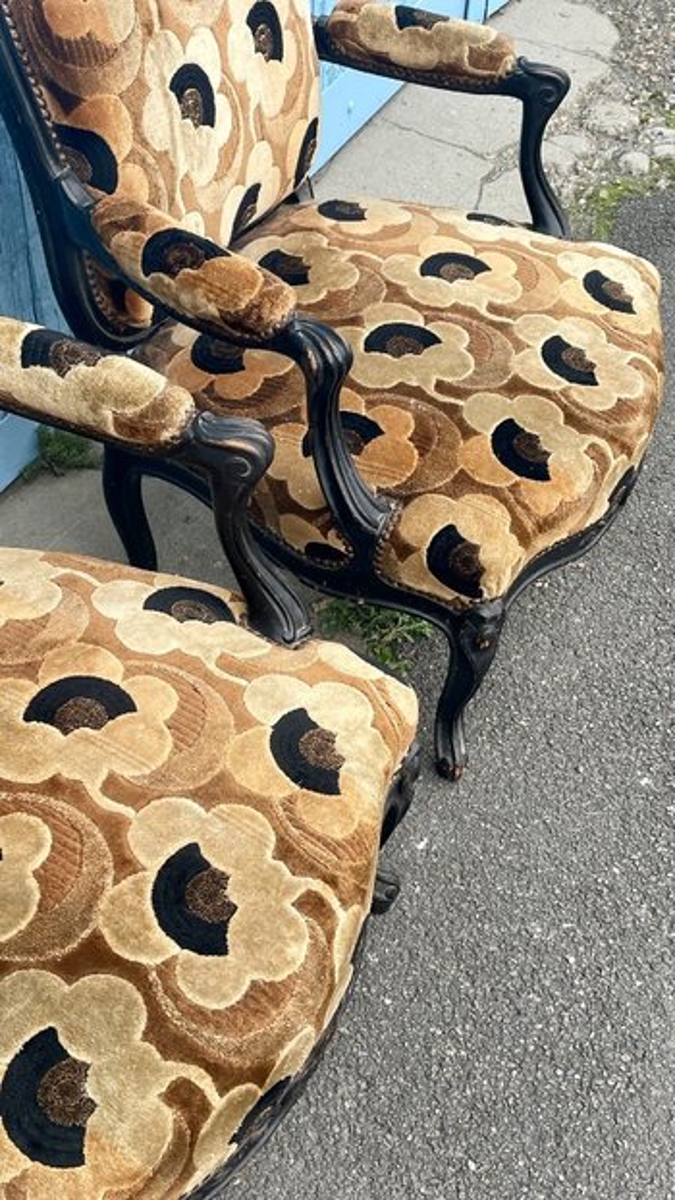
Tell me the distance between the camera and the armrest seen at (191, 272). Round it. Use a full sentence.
The range from the camera to the armrest seen at (191, 272) is 1.9 m.
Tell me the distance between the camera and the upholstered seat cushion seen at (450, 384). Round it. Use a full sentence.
The range from the camera to the upholstered seat cushion seen at (450, 384) is 2.2 m.
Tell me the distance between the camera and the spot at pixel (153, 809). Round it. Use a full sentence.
The range from the camera to the spot at pixel (153, 809) is 1.7 m.
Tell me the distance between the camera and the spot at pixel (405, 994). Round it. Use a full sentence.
The range from the camera to the spot at pixel (405, 994) is 2.2 m.
